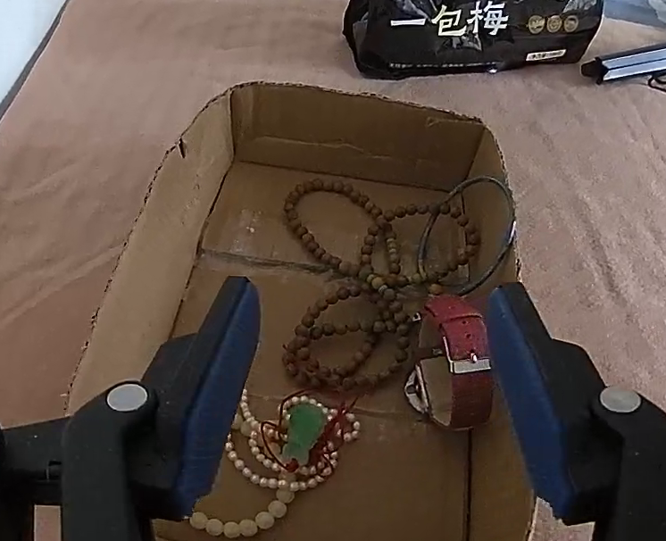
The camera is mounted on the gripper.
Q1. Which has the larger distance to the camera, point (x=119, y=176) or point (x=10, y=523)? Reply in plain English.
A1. Between point (x=10, y=523) and point (x=119, y=176), the one that lies farther from the camera is point (x=119, y=176).

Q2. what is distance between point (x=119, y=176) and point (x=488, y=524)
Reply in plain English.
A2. Point (x=488, y=524) lies at a distance from point (x=119, y=176) of about 300mm.

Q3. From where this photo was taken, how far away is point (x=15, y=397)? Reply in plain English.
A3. The distance from the camera to point (x=15, y=397) comes out to 249mm.

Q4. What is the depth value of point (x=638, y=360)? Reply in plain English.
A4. From the viewpoint of this photo, point (x=638, y=360) is 280mm away.

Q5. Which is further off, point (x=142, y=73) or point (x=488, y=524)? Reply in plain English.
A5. Comparing how far point (x=142, y=73) and point (x=488, y=524) are from the camera, the farther is point (x=142, y=73).

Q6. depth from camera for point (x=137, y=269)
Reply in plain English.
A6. In this image, the depth of point (x=137, y=269) is roughly 245mm.

